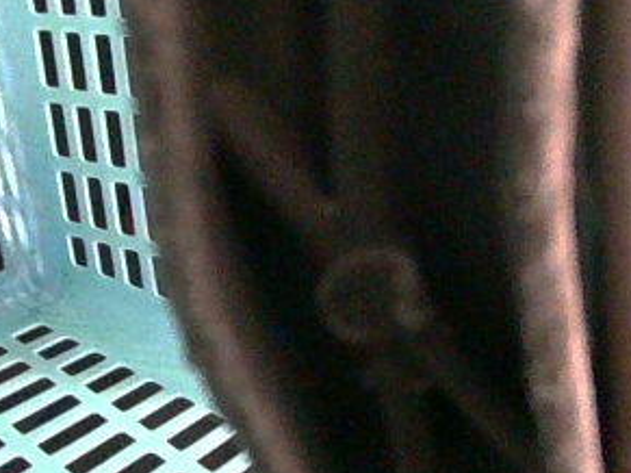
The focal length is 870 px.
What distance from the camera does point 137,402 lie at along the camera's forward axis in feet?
1.013

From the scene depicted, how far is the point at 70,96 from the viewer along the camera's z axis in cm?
32.1

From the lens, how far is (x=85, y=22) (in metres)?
0.308

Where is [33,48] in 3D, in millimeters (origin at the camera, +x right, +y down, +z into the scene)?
(-102, -68, 321)

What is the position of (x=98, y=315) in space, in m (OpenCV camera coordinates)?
(-0.086, 0.032, 0.352)

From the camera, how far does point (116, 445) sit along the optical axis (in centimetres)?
29.0

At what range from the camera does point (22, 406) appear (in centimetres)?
30.8

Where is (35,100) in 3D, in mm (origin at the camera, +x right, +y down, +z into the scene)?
(-104, -51, 329)

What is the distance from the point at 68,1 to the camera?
310 millimetres

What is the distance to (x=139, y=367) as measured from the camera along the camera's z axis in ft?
1.067

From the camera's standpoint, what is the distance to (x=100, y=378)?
0.323 meters

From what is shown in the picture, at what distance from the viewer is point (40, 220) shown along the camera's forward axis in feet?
1.147
